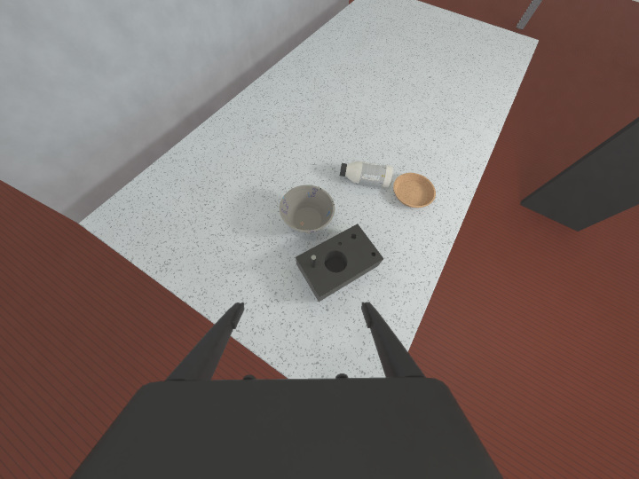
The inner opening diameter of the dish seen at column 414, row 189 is 91 millimetres.
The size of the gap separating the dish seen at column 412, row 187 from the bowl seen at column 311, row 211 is 159 millimetres.
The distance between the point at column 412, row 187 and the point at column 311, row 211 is 253 millimetres.
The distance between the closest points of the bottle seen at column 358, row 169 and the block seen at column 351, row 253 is 124 millimetres.
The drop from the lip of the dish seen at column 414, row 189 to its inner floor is 15 millimetres.
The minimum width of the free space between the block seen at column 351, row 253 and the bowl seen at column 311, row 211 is 24 millimetres.
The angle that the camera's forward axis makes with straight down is 25 degrees.
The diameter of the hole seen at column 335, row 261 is 44 millimetres.
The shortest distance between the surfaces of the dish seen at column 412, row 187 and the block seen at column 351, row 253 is 132 millimetres.
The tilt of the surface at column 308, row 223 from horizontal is 0 degrees.
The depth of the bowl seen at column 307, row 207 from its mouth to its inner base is 47 millimetres.
